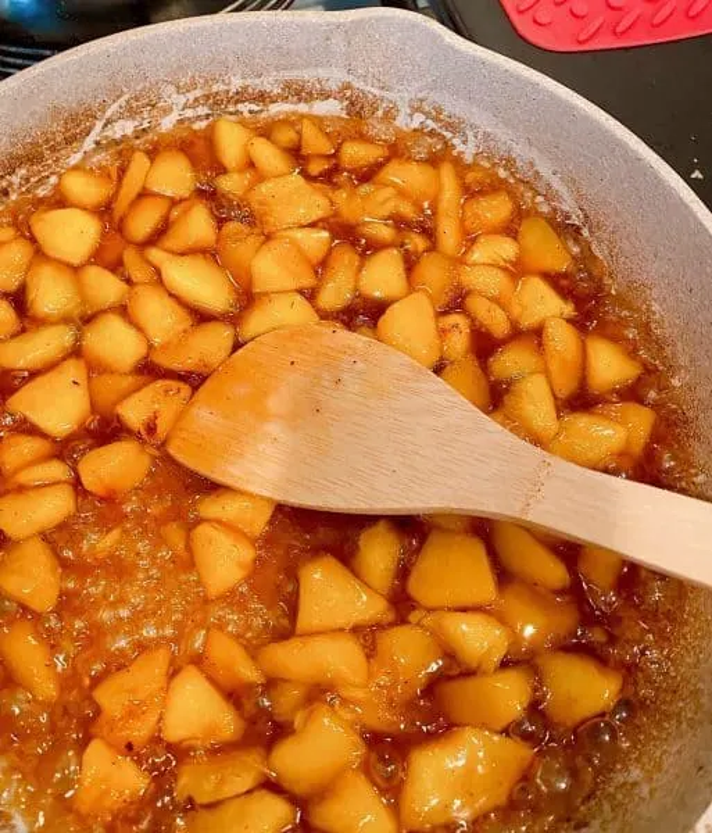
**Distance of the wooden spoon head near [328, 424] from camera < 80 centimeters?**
Yes

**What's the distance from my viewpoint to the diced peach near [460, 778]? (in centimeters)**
Roughly 29.7 centimeters

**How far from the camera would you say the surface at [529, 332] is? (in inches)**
Roughly 13.8 inches

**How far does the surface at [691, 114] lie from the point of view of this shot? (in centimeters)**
Roughly 35.7 centimeters

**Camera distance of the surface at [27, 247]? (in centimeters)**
Roughly 34.8 centimeters

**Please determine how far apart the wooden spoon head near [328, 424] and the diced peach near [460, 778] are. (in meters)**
Roughly 0.087 meters

